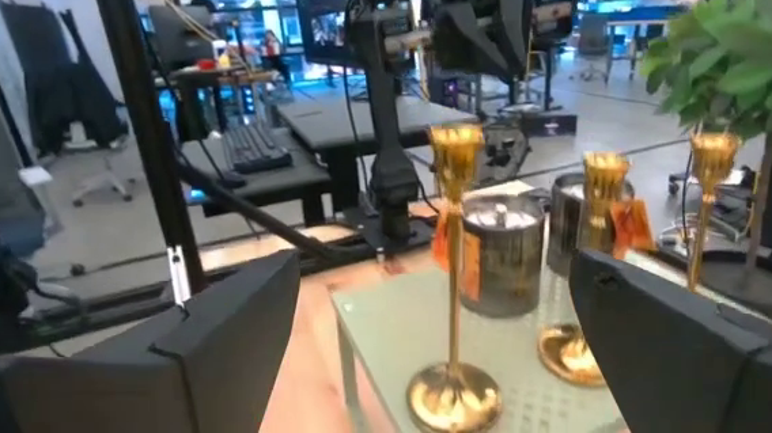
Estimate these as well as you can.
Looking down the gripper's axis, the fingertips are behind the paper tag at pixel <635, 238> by 10.2 in.
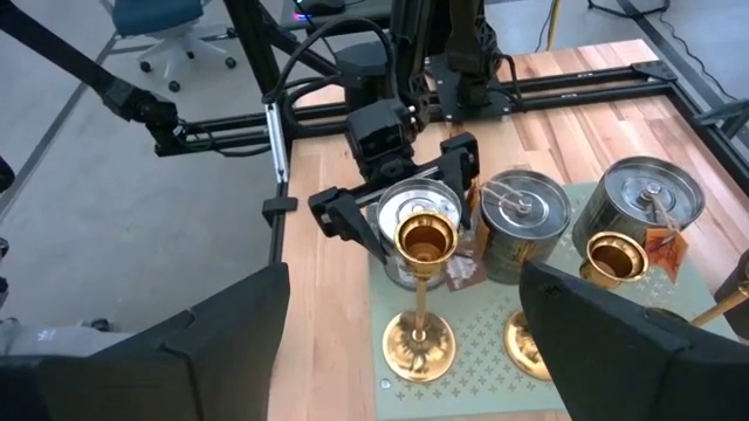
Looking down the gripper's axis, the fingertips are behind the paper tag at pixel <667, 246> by 7.2 in.
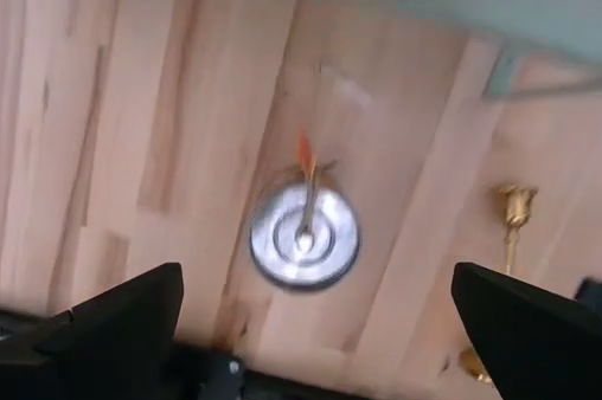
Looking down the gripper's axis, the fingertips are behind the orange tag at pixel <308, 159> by 9.0 in.
